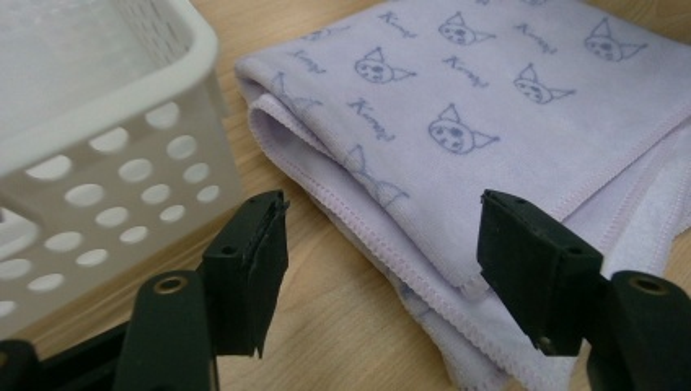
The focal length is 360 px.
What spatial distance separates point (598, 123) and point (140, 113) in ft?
0.617

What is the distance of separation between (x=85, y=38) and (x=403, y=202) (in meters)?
0.227

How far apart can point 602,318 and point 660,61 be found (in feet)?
0.644

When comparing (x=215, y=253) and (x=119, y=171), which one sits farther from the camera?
(x=119, y=171)

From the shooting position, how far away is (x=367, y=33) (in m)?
0.194

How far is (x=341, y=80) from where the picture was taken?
16.8cm

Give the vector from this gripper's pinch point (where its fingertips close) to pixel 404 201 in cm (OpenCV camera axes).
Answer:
(1.2, -0.5, 1.8)

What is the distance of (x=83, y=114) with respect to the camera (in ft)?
0.266

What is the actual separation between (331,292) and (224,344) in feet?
0.246

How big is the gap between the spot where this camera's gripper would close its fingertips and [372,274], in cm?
4.3

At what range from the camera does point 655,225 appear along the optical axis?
14.5cm

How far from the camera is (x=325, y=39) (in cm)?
19.2

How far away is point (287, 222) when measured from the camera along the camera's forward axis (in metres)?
0.160

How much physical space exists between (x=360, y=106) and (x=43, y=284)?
13.6cm

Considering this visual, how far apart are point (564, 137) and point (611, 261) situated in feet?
0.190

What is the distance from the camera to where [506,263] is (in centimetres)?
8.7

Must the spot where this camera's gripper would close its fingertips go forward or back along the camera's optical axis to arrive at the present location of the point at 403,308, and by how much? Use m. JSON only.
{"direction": "forward", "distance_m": 0.028}

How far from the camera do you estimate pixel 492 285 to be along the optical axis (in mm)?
92

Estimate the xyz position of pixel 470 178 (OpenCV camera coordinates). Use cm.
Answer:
(5.1, -0.7, 14.5)

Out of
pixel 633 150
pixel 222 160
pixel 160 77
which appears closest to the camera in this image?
pixel 160 77

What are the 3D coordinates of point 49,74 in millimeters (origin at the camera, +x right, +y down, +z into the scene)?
(-170, -70, 202)

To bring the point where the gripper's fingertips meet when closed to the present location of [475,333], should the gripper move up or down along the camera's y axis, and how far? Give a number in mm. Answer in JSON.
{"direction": "down", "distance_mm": 30}

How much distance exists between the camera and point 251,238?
0.251ft

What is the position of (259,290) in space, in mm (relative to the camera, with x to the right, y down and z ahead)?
(-19, 21, 78)

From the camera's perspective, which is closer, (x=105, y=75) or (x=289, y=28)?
(x=105, y=75)

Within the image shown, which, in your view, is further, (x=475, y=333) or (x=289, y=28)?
(x=289, y=28)

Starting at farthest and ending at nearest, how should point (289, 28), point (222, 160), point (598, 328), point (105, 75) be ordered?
point (289, 28) > point (105, 75) > point (222, 160) > point (598, 328)
